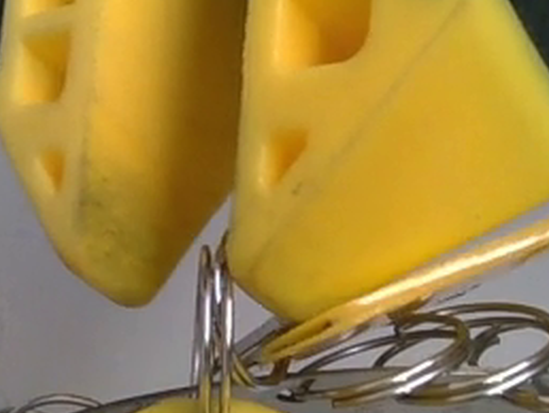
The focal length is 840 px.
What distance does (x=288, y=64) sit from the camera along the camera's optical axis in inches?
3.41

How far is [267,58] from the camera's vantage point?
86mm

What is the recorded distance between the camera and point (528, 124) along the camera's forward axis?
0.274 feet

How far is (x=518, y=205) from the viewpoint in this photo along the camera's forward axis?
0.090m

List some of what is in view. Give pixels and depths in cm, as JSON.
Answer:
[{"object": "flat yellow strip", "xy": [450, 273], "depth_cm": 9.3}]

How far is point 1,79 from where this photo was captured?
4.51 inches

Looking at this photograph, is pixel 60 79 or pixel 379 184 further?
pixel 60 79

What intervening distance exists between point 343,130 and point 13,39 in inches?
2.26

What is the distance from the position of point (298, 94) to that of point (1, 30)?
0.056 metres

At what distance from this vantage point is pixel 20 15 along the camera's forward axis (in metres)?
0.114

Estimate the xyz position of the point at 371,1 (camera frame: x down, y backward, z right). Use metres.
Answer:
(-0.021, -0.084, 0.010)

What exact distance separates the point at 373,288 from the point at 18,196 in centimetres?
63.5

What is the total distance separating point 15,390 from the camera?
0.577 meters

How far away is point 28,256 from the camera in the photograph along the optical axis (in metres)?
0.645

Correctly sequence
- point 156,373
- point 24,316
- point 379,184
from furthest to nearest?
1. point 24,316
2. point 156,373
3. point 379,184

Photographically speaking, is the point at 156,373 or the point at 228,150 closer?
the point at 228,150

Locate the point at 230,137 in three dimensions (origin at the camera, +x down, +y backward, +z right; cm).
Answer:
(-1.1, -12.7, -0.7)
